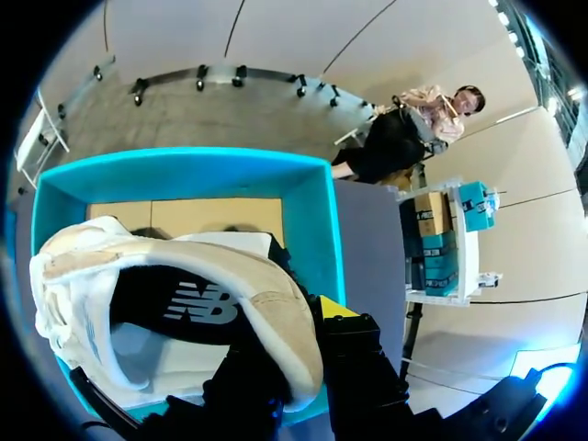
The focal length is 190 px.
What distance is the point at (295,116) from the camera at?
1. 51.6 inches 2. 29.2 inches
1
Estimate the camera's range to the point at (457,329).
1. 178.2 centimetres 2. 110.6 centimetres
2
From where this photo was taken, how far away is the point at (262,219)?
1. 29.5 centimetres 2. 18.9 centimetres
1
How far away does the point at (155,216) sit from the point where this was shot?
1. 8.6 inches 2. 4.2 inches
1
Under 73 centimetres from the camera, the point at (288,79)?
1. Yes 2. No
2
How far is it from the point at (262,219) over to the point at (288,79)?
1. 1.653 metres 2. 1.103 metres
1
